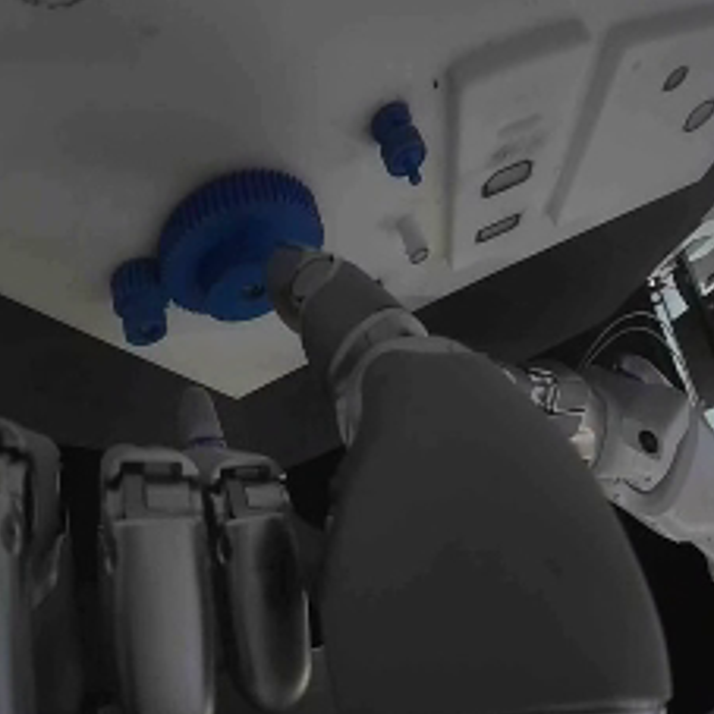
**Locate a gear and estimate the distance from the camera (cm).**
x=218, y=243, 13 cm

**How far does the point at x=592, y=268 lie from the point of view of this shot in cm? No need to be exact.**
36 cm

